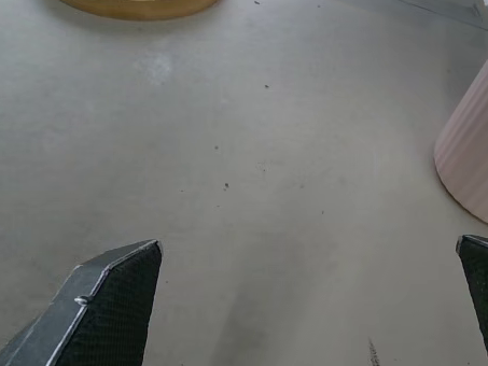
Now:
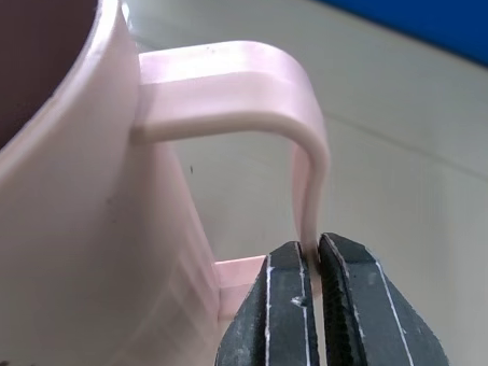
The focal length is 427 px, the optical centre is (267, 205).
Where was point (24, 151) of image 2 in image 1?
out of view
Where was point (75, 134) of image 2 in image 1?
out of view
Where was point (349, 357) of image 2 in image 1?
on the gripper
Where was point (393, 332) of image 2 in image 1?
on the gripper
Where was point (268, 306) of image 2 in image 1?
on the gripper
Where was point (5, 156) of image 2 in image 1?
out of view
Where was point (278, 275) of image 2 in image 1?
on the gripper
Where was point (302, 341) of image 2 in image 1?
on the gripper
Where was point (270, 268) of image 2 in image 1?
on the gripper
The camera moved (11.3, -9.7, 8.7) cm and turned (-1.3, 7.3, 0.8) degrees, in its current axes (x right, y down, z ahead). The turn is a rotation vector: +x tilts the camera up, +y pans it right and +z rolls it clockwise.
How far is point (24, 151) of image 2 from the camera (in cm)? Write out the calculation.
In image 1: out of view, so can't triangulate
Depth ≈ 5.2 cm
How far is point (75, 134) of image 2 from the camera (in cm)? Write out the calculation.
In image 1: out of view, so can't triangulate
Depth ≈ 5.6 cm
